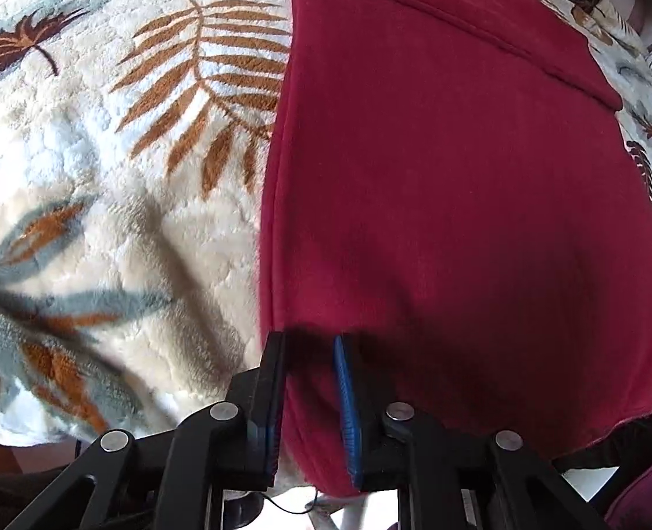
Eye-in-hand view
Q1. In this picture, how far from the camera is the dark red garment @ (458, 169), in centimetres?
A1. 17.5 centimetres.

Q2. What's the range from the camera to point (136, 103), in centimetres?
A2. 14.0 centimetres.

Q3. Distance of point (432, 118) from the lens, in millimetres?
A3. 182 millimetres.

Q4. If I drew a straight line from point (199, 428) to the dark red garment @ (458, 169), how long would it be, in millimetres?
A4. 166 millimetres.

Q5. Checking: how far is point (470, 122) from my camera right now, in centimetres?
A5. 19.2 centimetres.

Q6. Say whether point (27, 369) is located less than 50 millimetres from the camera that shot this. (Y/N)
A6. N.

